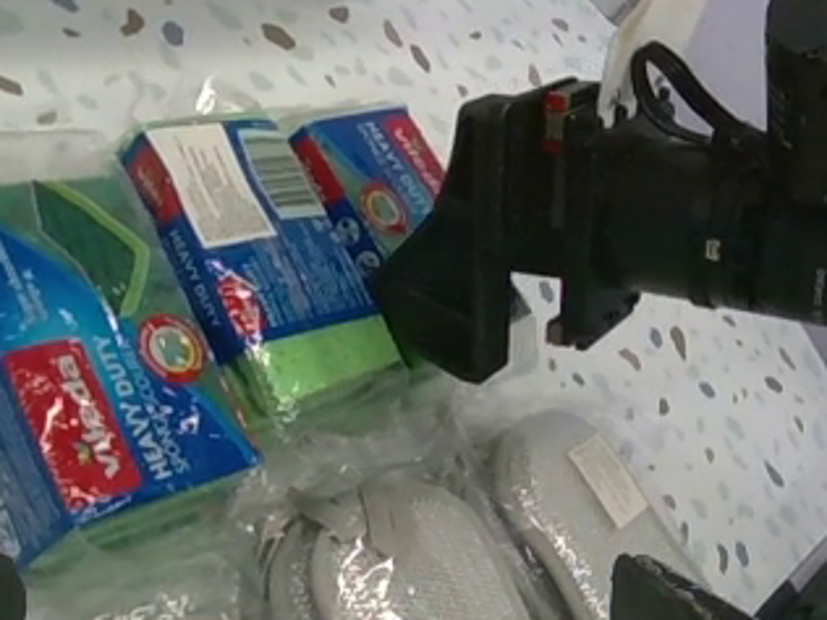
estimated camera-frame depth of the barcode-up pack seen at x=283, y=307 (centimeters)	37.0
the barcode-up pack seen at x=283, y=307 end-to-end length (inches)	4.5
